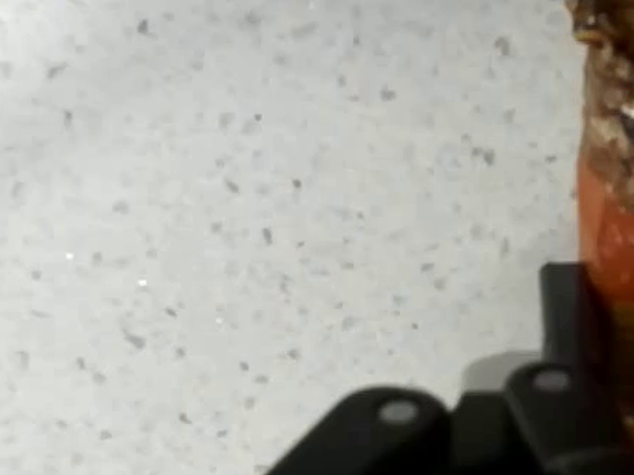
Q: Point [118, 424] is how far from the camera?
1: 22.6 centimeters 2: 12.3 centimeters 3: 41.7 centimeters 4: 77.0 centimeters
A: 1: 22.6 centimeters
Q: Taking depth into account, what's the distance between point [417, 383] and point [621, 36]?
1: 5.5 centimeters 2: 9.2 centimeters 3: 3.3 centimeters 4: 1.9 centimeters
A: 2: 9.2 centimeters
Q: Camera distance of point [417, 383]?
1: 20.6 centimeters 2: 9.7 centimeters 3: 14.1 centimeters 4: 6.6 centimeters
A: 1: 20.6 centimeters
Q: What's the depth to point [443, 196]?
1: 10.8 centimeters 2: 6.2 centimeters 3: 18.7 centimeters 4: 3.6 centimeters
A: 3: 18.7 centimeters
